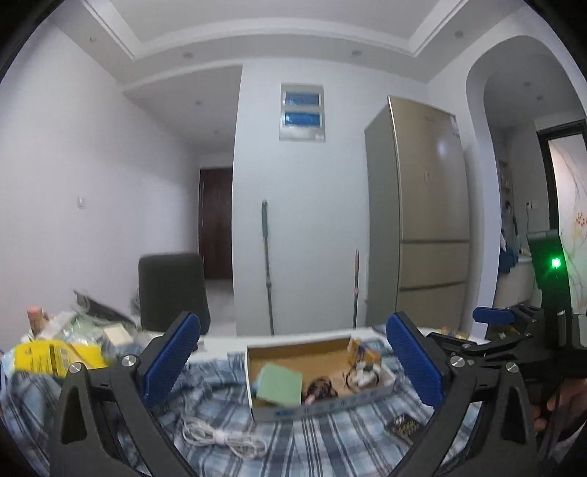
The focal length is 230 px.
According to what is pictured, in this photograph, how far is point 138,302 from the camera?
79.20 inches

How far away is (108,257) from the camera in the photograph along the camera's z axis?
1561 mm

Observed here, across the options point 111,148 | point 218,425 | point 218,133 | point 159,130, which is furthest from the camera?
point 218,133

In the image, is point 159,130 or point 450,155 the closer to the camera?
point 450,155

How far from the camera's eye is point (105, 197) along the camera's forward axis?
1.487m

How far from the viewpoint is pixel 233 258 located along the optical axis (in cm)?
151.1

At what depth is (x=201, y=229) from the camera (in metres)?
4.086

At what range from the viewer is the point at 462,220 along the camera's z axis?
104.9cm

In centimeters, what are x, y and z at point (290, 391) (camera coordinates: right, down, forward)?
(-0.4, 23.5, 31.5)

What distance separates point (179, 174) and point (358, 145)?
9.361 ft

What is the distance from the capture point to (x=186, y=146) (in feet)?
10.693

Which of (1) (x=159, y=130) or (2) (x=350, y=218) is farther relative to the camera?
(1) (x=159, y=130)

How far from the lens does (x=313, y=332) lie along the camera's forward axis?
1573 mm

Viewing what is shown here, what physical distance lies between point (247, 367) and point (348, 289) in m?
1.300

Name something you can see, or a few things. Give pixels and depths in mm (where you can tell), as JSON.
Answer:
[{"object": "coiled white cable", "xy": [220, 437]}, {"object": "box", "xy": [323, 406], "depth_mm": 278}]

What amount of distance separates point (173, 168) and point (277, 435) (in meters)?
3.503

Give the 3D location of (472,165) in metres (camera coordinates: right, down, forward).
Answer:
(1.310, -0.600, 1.180)

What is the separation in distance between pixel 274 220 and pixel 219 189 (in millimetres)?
2986
